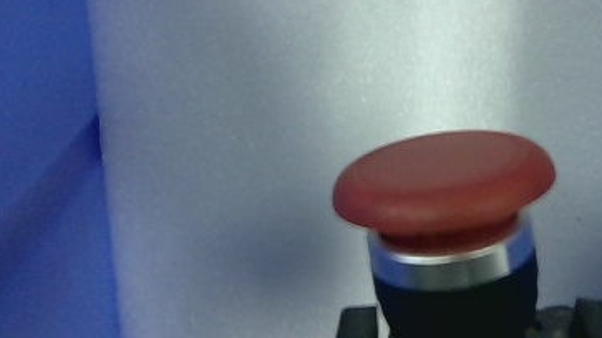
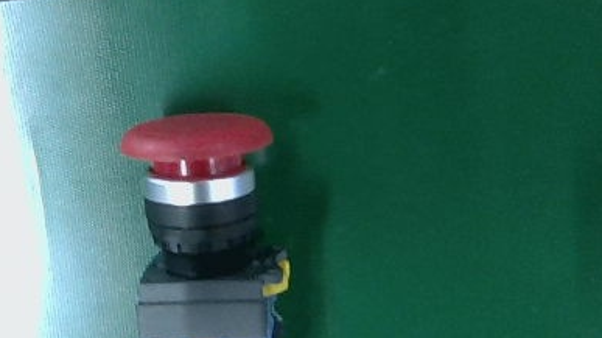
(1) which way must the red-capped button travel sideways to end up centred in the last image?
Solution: Right.
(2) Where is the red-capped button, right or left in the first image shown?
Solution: Right.
